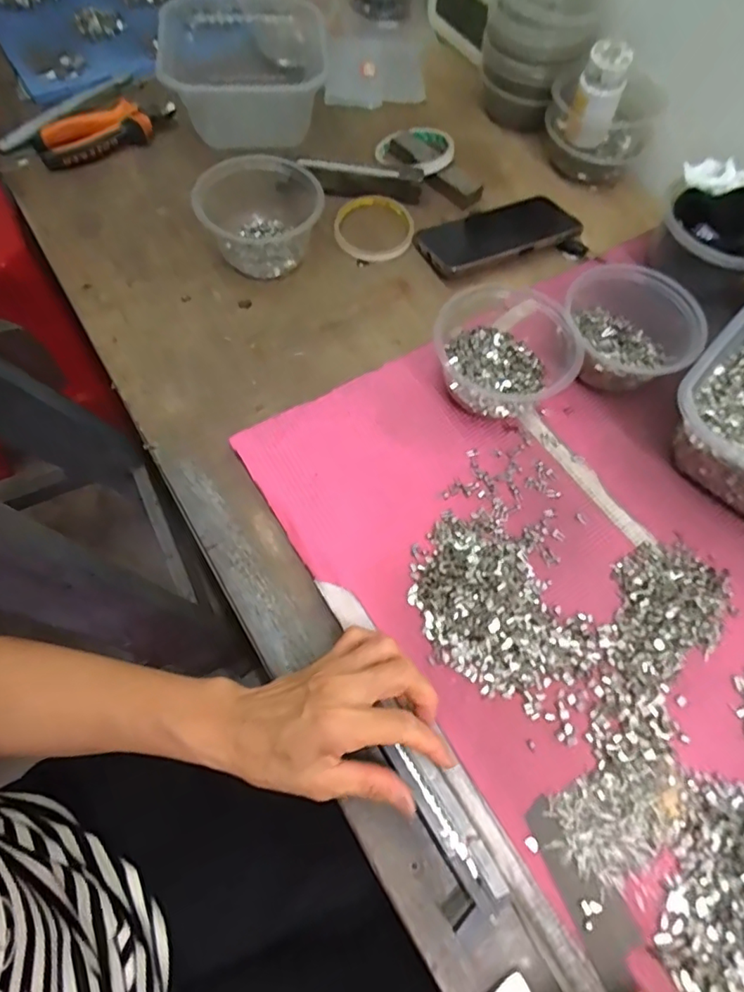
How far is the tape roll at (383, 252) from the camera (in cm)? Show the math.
Edge pixels: (333, 229), (414, 229)
Real span ≈ 8.4 cm
Apparent span = 414 − 333 = 81 px
Focal length ≈ 550 px
Depth = focal length × real span ÷ apparent span = 550 × 8.4 ÷ 81 = 57.0 cm
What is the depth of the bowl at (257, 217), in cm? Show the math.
Edge pixels: (191, 204), (324, 204)
Real span ≈ 12.8 cm
Apparent span = 324 − 191 = 133 px
Depth = focal length × real span ÷ apparent span = 550 × 12.8 ÷ 133 = 52.9 cm
